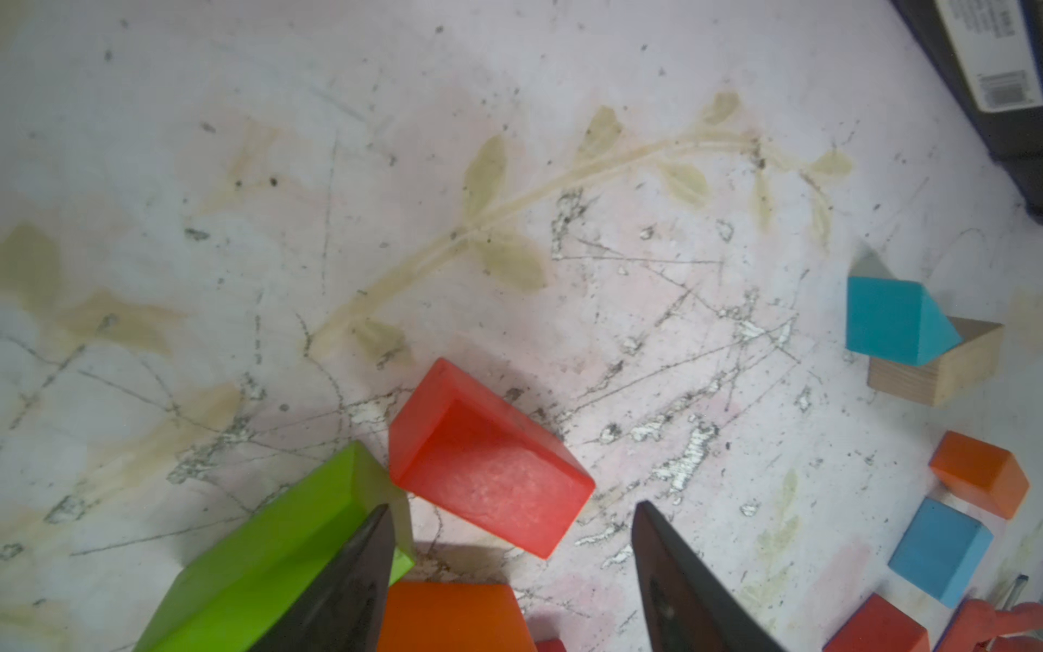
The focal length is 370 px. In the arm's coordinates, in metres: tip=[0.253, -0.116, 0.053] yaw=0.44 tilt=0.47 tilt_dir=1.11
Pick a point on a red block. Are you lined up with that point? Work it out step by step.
Red block: pixel (485, 475)
Spot straight below the gripper: (497, 491)
Gap right in the picture ~ -0.004 m
Gap up in the picture ~ 0.006 m
Picture right, in the arm's axes = (cos(yaw), sin(yaw)) = (cos(0.44), sin(0.44)) = (0.905, 0.426)
Picture up, in the arm's axes = (-sin(yaw), cos(yaw)) = (-0.426, 0.905)
Move = gap right * picture right + gap up * picture up = -0.004 * (0.905, 0.426) + 0.006 * (-0.426, 0.905) = (-0.006, 0.004) m
New position = tip + move = (0.253, -0.116) + (-0.006, 0.004) = (0.247, -0.112) m
Distance to move = sqrt((-0.006)**2 + 0.004**2) = 0.007 m
Lined up (within 0.02 m)? 0.007 < 0.02, so yes
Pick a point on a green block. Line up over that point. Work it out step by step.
Green block: pixel (272, 560)
Spot straight below the gripper: (497, 491)
Gap right in the picture ~ -0.058 m
Gap up in the picture ~ -0.003 m
Picture right, in the arm's axes = (cos(yaw), sin(yaw)) = (cos(0.44), sin(0.44)) = (0.905, 0.426)
Picture up, in the arm's axes = (-sin(yaw), cos(yaw)) = (-0.426, 0.905)
Move = gap right * picture right + gap up * picture up = -0.058 * (0.905, 0.426) + (-0.003) * (-0.426, 0.905) = (-0.051, -0.027) m
New position = tip + move = (0.253, -0.116) + (-0.051, -0.027) = (0.202, -0.143) m
Distance to move = sqrt((-0.051)**2 + (-0.027)**2) = 0.058 m
Lined up before the move (within 0.02 m)? 0.058 >= 0.02, so no
